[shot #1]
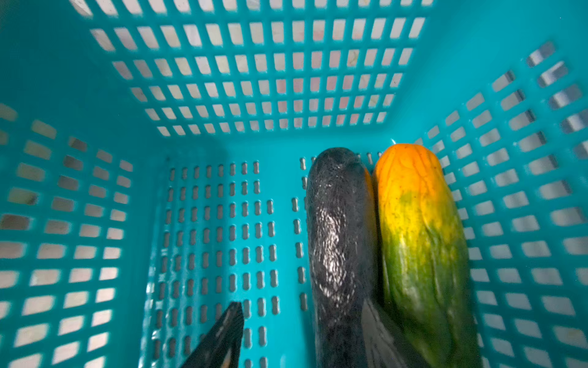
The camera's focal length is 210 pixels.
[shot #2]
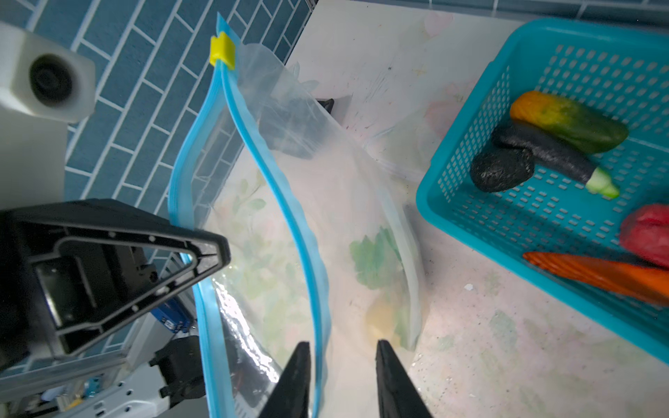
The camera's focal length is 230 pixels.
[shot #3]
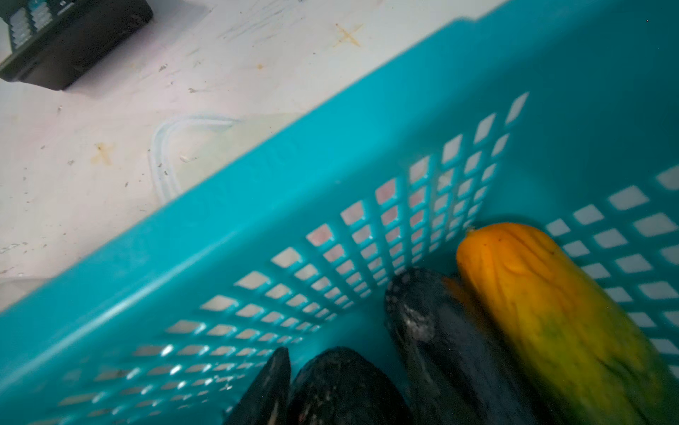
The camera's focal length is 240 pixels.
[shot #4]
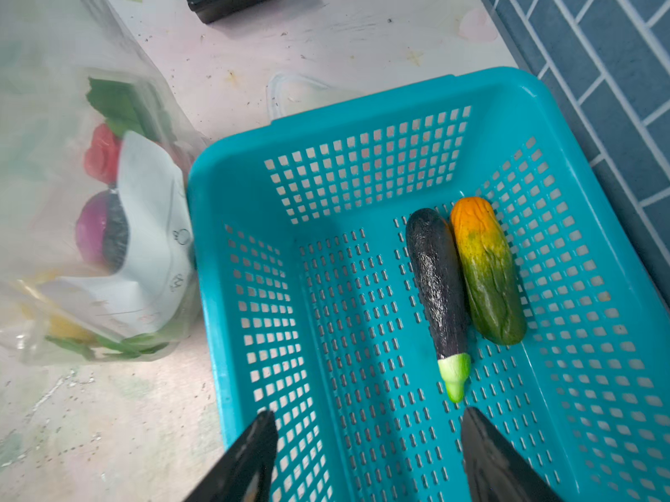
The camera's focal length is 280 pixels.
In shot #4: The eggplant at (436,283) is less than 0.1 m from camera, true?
nope
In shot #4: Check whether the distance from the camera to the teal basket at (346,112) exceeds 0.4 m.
nope
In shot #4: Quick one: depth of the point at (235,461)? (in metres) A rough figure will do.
Roughly 0.07 m.
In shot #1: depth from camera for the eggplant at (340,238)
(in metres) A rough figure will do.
0.11 m.
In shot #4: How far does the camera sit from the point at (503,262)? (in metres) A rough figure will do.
0.22 m or so.
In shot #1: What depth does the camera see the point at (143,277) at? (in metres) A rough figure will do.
The depth is 0.13 m.
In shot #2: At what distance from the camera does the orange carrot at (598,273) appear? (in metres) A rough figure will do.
It's 0.28 m away.
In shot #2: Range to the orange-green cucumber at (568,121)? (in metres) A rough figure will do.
It's about 0.30 m away.
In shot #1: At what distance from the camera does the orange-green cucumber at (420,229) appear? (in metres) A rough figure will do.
The camera is 0.10 m from the orange-green cucumber at (420,229).
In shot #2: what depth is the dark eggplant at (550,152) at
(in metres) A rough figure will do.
Looks like 0.31 m.
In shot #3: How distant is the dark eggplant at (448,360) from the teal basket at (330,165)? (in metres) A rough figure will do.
Close to 0.08 m.
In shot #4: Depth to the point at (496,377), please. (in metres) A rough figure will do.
About 0.24 m.
